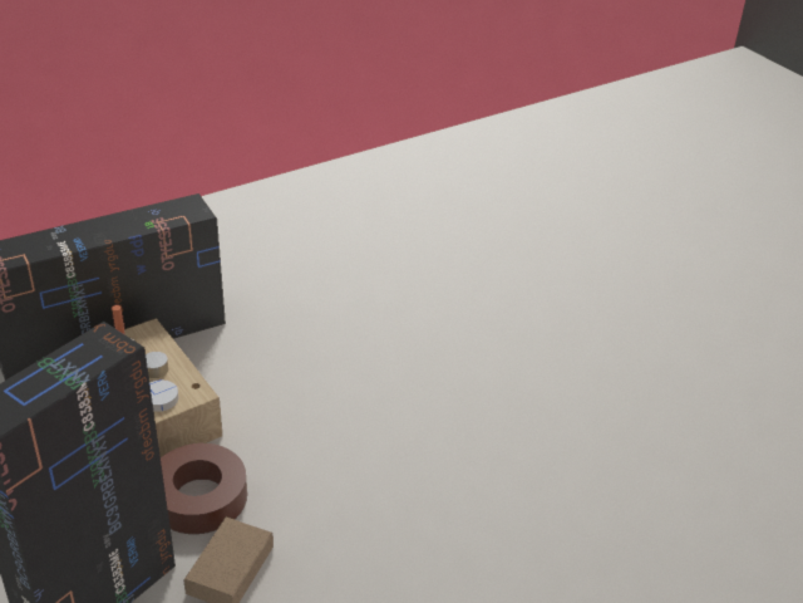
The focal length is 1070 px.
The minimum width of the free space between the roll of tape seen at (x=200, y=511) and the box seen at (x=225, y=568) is 0.5 centimetres.
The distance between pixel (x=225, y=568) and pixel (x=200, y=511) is 4.6 centimetres.
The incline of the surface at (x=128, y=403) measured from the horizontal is 90°.
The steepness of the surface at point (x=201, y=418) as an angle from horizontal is 90°.
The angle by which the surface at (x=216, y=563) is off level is 0°.
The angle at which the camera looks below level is 38°.
